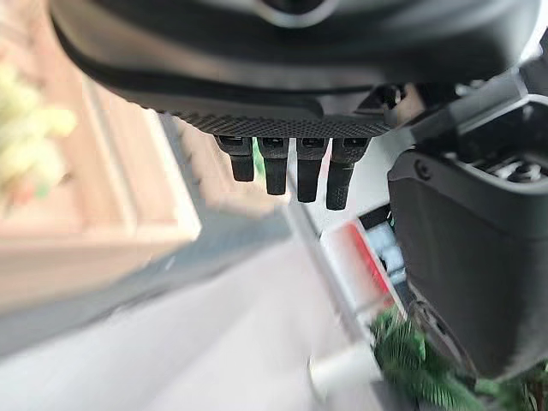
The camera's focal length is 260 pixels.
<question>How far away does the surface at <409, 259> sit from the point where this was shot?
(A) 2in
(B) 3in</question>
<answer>B</answer>
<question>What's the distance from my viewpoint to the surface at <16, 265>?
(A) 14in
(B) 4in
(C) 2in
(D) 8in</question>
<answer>D</answer>
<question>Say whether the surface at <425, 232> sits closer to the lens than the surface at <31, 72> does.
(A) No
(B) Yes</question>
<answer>B</answer>
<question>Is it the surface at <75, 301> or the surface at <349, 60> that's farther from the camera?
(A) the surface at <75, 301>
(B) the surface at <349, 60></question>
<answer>A</answer>
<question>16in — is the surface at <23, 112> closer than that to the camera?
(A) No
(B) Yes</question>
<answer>B</answer>
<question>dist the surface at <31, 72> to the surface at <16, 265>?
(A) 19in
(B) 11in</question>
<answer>B</answer>
